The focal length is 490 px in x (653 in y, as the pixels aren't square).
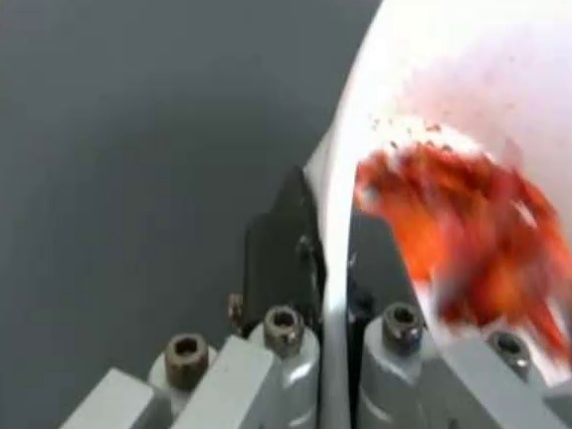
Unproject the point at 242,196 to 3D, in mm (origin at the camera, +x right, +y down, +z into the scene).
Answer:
(-23, -7, 252)

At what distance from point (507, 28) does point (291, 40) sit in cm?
13.7

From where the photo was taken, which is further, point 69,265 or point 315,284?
point 69,265

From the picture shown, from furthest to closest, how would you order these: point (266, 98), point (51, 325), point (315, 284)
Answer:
point (266, 98) → point (51, 325) → point (315, 284)

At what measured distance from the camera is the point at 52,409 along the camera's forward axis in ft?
0.61

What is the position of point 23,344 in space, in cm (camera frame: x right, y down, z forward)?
(-10.6, 4.0, 19.1)

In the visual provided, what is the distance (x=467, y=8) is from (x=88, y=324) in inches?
7.20

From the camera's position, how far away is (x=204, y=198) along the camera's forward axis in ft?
0.80

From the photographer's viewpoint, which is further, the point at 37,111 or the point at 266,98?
the point at 266,98

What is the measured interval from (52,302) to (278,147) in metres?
0.13

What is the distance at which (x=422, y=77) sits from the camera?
209 millimetres

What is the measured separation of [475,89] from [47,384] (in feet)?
0.67

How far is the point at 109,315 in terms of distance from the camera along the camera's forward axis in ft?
0.68

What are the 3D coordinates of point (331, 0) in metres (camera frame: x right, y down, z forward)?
(0.031, -0.110, 0.331)

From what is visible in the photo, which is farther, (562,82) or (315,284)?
(562,82)

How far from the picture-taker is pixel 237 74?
0.28 meters

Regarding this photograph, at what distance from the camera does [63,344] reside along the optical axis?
196mm

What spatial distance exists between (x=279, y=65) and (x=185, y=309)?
0.428ft

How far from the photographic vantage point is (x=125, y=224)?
0.733ft

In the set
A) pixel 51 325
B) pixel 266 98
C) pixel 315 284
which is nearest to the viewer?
pixel 315 284

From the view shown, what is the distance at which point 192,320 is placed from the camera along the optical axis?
0.722ft

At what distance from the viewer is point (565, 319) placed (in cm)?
22.2

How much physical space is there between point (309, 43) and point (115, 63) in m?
0.12
